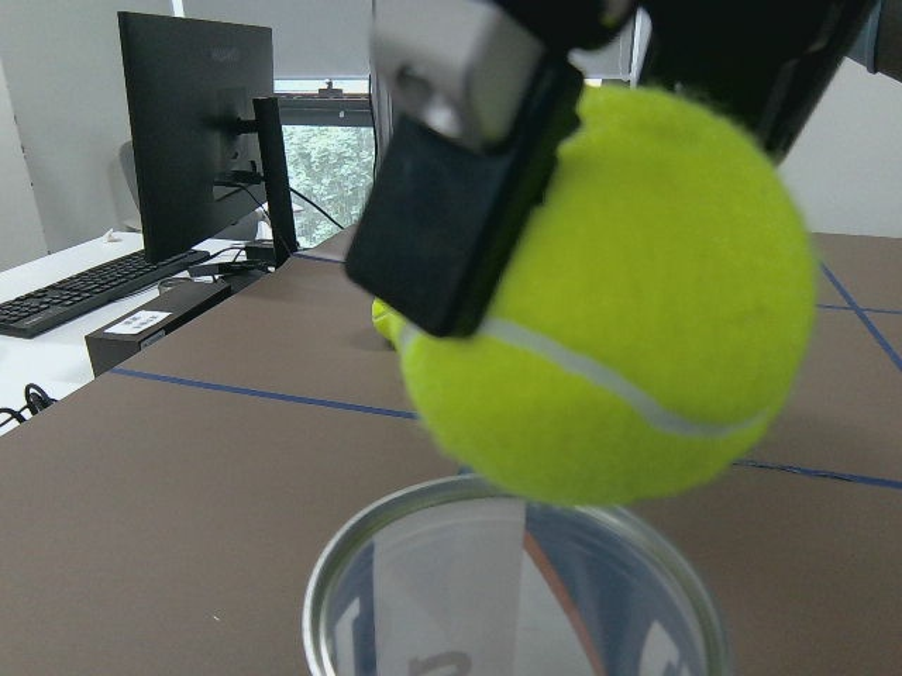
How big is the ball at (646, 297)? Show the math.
Physical span: about 7.9 cm
Opposite edges: (501, 487), (760, 150)
Span in the image = sqrt((760 - 501)^2 + (487 - 150)^2) = 425 px
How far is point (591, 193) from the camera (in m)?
0.106
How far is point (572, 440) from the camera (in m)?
0.114
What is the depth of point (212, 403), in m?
0.619
